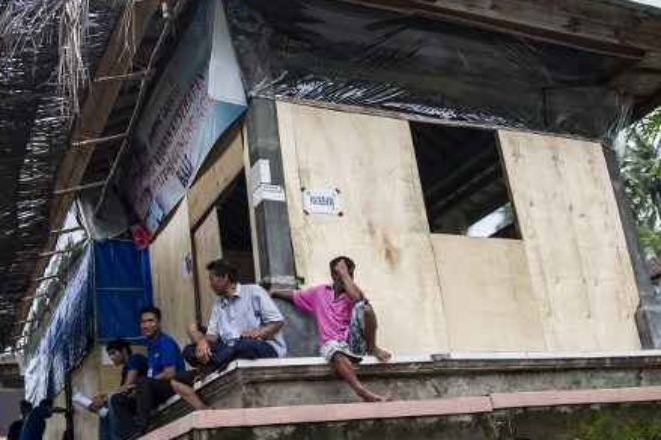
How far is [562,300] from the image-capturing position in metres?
7.90

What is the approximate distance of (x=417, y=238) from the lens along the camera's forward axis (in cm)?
733

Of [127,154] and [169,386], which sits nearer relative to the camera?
[169,386]

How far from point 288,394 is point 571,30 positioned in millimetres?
4822

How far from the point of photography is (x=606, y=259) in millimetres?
8358

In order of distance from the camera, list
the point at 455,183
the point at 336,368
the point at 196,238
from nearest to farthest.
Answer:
the point at 336,368 < the point at 196,238 < the point at 455,183

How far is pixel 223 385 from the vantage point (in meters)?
5.84

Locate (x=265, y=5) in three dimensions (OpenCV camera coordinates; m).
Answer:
(-0.57, -1.88, 7.40)

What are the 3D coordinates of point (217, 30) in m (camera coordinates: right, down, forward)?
(-0.95, -1.59, 7.06)

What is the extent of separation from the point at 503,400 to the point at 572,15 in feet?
13.7

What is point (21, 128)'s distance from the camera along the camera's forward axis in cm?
756

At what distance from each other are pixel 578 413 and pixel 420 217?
2.09 meters

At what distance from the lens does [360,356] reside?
19.7ft

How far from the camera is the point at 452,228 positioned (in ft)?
36.8

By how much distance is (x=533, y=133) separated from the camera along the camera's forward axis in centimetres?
855

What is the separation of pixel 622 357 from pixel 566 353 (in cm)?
51

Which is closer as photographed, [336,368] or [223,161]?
[336,368]

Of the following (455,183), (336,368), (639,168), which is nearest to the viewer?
(336,368)

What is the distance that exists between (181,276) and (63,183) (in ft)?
5.67

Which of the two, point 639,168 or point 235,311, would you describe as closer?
point 235,311

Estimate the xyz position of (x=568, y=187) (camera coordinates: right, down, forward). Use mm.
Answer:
(2309, -311, 8478)

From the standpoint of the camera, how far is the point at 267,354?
19.4ft

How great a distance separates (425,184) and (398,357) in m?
4.87
